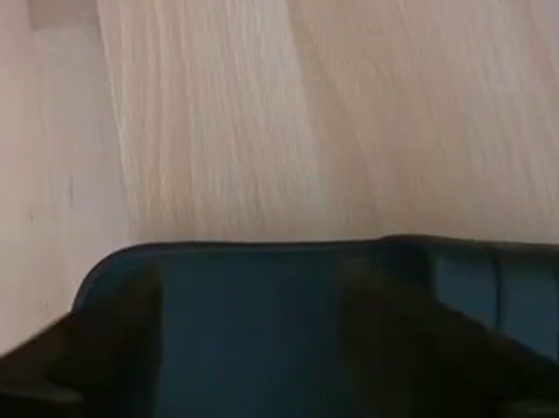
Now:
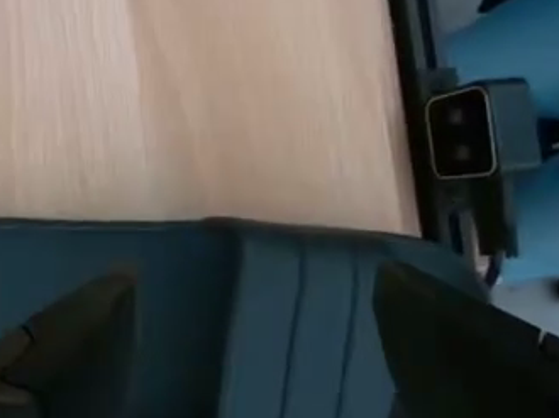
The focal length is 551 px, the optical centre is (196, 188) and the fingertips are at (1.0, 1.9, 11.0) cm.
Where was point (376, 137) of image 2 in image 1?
out of view
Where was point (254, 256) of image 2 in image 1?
[446, 276]
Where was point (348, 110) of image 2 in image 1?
[534, 118]
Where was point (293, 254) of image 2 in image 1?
[489, 274]
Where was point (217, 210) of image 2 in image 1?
[398, 228]
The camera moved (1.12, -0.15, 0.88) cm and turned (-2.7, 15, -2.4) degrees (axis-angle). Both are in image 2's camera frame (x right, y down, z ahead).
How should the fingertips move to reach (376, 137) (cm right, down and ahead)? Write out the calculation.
In image 1: out of view, so can't triangulate
Estimated depth: about 24.7 cm
Right of the camera = (x - centre x) * depth / focal length = (376 - 196) * 24.7 / 551 = 8.1 cm
Down from the camera = (y - centre y) * depth / focal length = (137 - 188) * 24.7 / 551 = -2.3 cm
Offset = (right, down, depth) - fingertips = (8.1, -2.3, 24.7) - (1.0, 1.9, 11.0) = (7.1, -4.2, 13.7) cm
Between the fingers? no
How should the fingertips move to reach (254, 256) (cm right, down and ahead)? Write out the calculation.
In image 1: (446, 276)
Lens distortion: small
Corrected for the turn = (446, 276) rotated by (2.7, -15, 2.4) degrees = (283, 250)
Parallax in x = 283 - 254 = 29 px
Pixels from centre = 283 - 196 = 87 px
Depth = (focal length * move right - pixels from centre * move ahead) / parallax = (551 * 1.12 - 87 * 0.88) / 29 = (617.12 - 76.56) / 29 = 540.56 / 29 = 18.6 cm
Right of the camera = (x - centre x) * depth / focal length = (254 - 196) * 18.6 / 551 = 2.0 cm
Down from the camera = (y - centre y) * depth / focal length = (256 - 188) * 18.6 / 551 = 2.3 cm
Offset = (right, down, depth) - fingertips = (2.0, 2.3, 18.6) - (1.0, 1.9, 11.0) = (1.0, 0.4, 7.6) cm
Between the fingers? no
